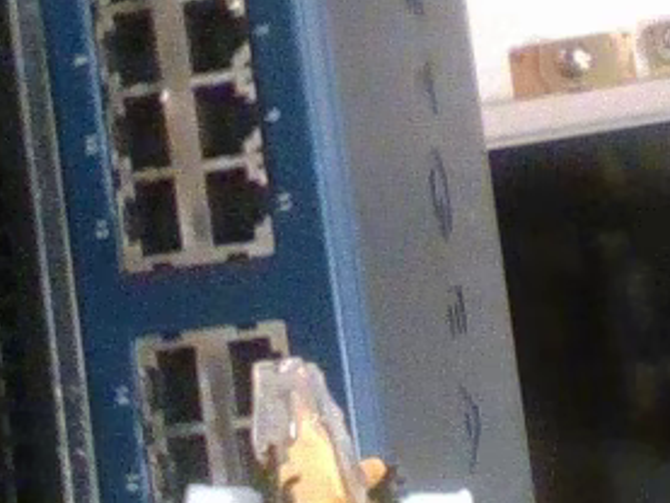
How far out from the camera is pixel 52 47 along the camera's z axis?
0.245m

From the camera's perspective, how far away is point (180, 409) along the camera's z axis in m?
0.243

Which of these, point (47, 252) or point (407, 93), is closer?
point (47, 252)

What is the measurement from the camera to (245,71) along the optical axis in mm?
240

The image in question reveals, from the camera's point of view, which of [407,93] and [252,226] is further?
[407,93]

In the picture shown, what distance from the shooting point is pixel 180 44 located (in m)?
0.242

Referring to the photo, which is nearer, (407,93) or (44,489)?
(44,489)

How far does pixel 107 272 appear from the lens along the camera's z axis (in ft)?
0.797

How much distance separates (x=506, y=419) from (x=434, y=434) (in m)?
0.110

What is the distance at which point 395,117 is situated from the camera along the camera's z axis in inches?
12.09

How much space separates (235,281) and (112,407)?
0.095 ft

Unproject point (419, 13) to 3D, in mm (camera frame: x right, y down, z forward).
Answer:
(21, -58, 357)

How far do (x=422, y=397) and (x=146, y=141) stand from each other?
8.3 centimetres

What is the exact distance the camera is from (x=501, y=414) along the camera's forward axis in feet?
1.320

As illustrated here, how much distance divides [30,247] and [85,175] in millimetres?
16

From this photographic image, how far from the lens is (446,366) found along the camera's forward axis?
32.4cm

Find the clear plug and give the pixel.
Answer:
[284,407]

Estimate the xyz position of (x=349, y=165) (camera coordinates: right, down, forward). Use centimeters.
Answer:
(0.3, -1.5, 25.5)
